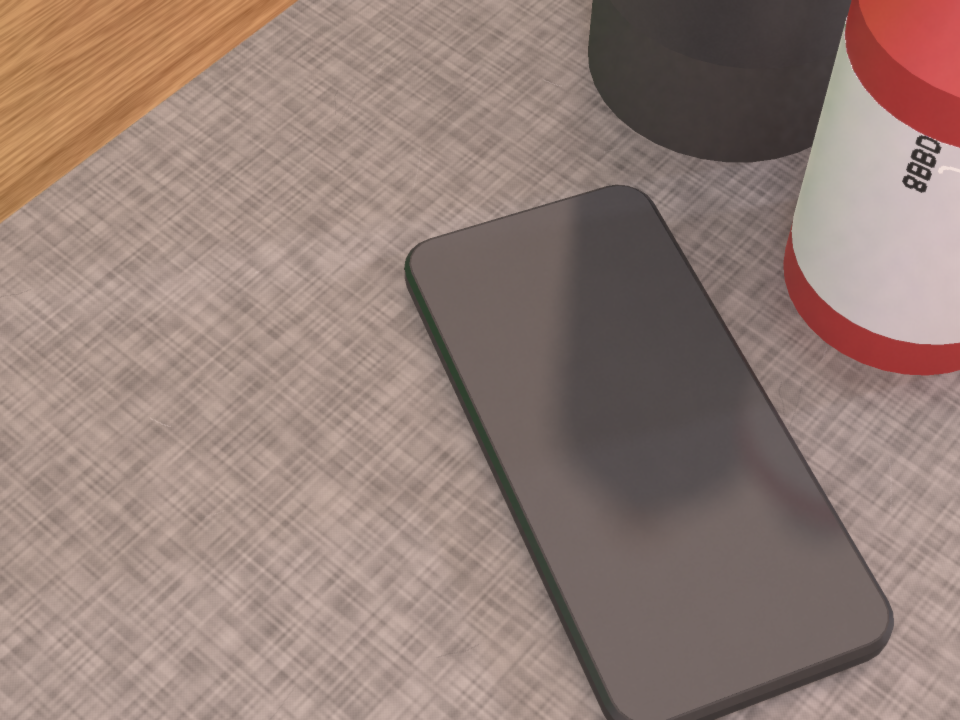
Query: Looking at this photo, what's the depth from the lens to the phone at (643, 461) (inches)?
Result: 16.8
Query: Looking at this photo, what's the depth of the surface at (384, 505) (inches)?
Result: 16.9
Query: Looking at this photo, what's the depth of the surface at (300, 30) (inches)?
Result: 20.8
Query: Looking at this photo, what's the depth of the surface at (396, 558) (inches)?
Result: 16.5
